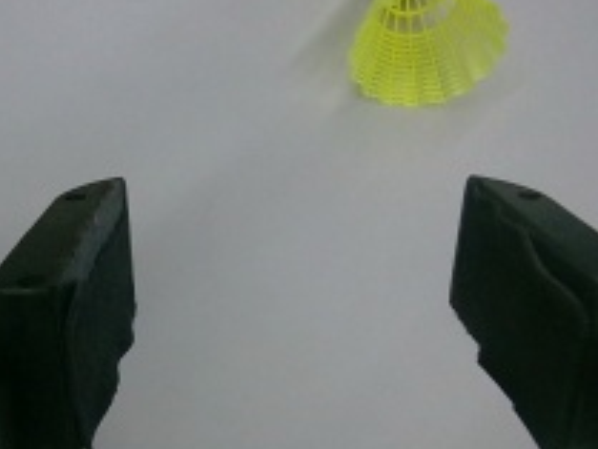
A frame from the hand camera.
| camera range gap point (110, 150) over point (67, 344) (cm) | 19 |
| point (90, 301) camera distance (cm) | 8 |
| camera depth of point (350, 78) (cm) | 30 |
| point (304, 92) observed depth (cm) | 29 |
